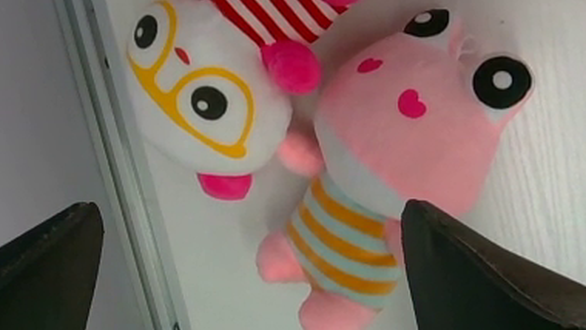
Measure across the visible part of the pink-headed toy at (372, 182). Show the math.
Real span ≈ 17.1 cm
Edge pixels: (302, 281), (465, 53)
Span in the image = √((465 − 302)² + (281 − 53)²) = 280 px
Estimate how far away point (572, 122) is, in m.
0.357
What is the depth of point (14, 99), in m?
0.460
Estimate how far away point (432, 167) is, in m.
0.311
